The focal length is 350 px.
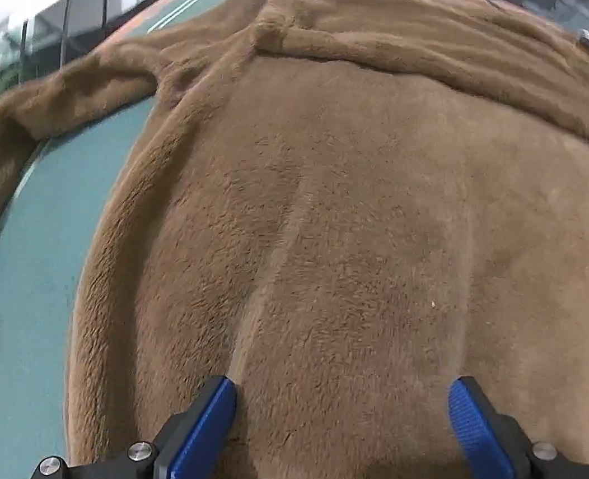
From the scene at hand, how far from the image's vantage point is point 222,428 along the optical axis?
0.095m

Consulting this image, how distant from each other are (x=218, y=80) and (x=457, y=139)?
156 mm

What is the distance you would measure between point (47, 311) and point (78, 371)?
61 millimetres

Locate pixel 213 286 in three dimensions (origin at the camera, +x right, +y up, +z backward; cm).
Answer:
(-3.3, -1.8, -13.6)

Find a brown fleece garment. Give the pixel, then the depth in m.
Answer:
[377,223], 0.153 m

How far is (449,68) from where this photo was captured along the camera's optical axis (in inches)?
8.68

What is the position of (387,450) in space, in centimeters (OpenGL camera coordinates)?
(3.1, -7.3, -10.0)

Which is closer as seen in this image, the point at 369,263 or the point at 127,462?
the point at 127,462

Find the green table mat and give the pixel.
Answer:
[13, 312]

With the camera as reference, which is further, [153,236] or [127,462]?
[153,236]

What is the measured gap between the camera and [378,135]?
188 mm

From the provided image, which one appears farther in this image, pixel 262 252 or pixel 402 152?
pixel 402 152

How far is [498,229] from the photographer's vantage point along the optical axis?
153 millimetres

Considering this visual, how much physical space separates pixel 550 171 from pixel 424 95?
10.1 centimetres

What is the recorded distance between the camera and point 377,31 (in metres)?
0.258

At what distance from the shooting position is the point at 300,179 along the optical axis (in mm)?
168

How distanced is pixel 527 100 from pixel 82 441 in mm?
349

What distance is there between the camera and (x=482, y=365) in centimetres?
11.6

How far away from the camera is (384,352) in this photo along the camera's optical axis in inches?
4.74
